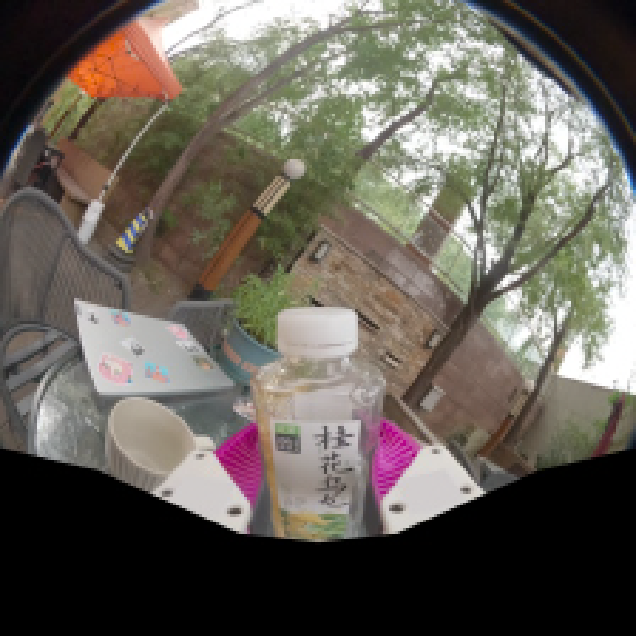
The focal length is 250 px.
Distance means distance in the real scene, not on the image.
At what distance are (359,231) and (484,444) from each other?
463.0 centimetres

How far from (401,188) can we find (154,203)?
3.193m

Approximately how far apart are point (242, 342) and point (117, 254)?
255.5 cm

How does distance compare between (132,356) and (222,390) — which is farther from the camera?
(222,390)

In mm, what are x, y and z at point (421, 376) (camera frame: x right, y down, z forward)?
(1515, 885, 3398)

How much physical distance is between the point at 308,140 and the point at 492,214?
2899 millimetres

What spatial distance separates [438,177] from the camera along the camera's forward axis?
9.340 ft

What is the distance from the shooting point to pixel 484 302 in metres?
3.185

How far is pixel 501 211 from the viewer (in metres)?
2.838

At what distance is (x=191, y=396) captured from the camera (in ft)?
1.221

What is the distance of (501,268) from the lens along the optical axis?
3041 millimetres

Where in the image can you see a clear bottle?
(316,421)

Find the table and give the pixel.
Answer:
[86, 398]

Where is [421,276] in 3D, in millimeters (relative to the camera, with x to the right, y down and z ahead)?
(1458, -569, 3311)

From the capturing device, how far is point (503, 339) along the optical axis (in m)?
3.600

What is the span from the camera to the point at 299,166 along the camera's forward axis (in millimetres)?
2151

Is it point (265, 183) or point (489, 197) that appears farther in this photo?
point (489, 197)

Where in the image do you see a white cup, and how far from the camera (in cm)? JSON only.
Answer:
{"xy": [149, 435], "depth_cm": 19.7}

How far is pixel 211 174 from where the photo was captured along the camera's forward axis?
7.673 ft
